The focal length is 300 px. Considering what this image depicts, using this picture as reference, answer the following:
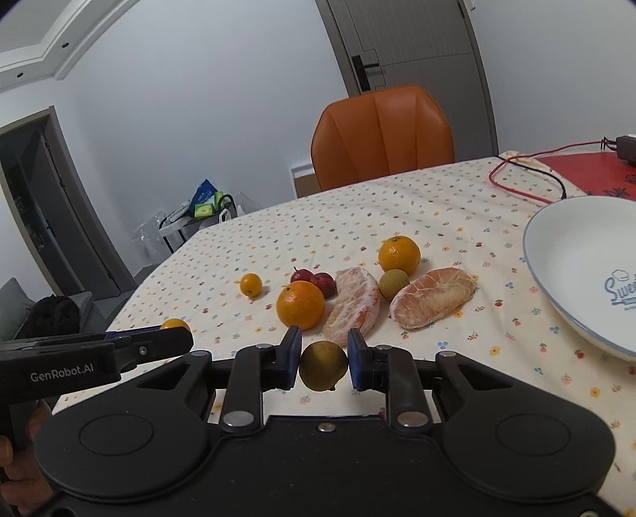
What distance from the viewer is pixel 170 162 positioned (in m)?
2.000

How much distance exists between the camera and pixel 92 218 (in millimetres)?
2187

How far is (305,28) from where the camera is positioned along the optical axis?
1.424 metres

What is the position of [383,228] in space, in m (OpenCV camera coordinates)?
(0.071, -0.044, 0.373)

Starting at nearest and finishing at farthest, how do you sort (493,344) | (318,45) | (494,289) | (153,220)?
(493,344), (494,289), (318,45), (153,220)

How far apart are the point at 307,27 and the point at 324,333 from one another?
6.320ft

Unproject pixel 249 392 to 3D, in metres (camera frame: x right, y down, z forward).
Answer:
(-0.020, 0.032, 0.067)

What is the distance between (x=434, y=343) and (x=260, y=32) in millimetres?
2042

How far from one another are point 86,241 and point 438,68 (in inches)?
134.24

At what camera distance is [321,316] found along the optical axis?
0.823 ft

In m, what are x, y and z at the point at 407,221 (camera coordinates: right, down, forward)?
(0.101, -0.051, 0.361)

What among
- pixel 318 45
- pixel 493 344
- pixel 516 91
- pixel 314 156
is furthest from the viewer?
pixel 318 45

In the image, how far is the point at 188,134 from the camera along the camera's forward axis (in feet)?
6.135

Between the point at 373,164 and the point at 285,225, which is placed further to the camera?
the point at 373,164

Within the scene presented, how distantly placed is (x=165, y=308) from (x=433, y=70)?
187.9 cm

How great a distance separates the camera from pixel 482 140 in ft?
5.434

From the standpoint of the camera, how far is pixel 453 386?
0.069 metres

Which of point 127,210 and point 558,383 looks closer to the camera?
point 558,383

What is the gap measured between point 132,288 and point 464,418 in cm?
326.5

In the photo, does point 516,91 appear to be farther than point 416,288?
Yes

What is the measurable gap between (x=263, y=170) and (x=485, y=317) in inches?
78.50

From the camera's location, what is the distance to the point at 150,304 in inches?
15.84

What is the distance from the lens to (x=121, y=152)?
195.7 cm
